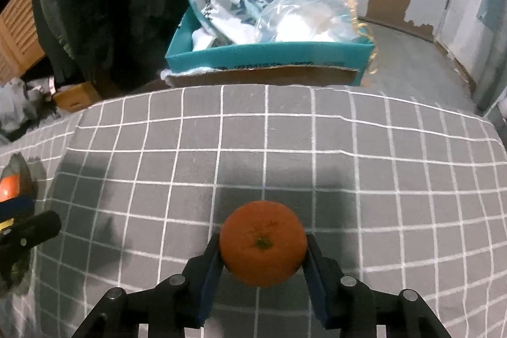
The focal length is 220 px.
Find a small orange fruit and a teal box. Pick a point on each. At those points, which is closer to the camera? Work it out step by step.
Small orange fruit: at (262, 240), depth ≈ 9.1 cm
Teal box: at (352, 55), depth ≈ 28.5 cm
Compare the depths: 9.1 < 28.5
Answer: small orange fruit
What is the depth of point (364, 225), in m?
0.158
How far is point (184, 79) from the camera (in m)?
0.324
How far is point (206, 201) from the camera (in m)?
0.173
